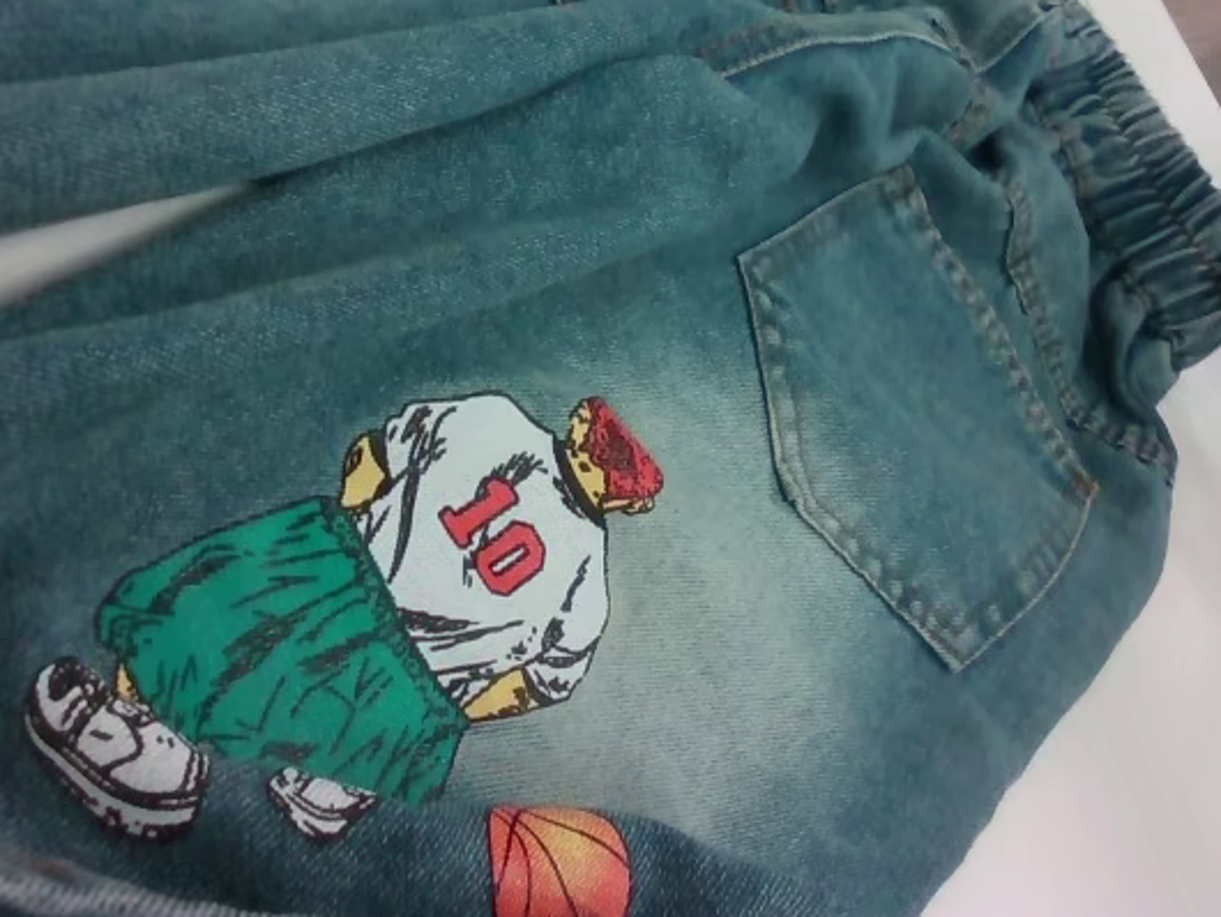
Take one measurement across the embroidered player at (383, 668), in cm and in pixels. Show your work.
Real span ≈ 5.0 cm
Edges: (286, 508), (447, 774)
Span in pixels = √((447 − 286)² + (774 − 508)²) = 311 px
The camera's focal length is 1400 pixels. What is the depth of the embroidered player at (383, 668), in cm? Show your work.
Distance = focal length × real span ÷ span in pixels = 1400 × 5.0 ÷ 311 = 22.5 cm
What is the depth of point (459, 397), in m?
0.263
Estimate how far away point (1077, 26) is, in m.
0.488
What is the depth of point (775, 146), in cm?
31.9
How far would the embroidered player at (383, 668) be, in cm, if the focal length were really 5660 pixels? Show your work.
Distance = focal length × real span ÷ span in pixels = 5660 × 5.0 ÷ 311 = 91.0 cm
